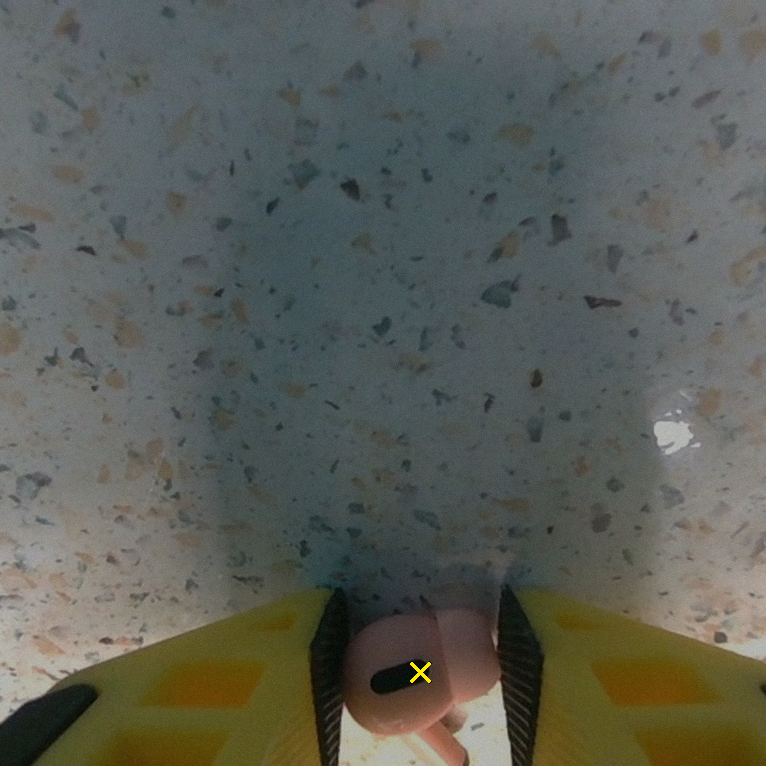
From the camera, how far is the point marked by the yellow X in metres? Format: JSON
{"answer_m": 0.085}

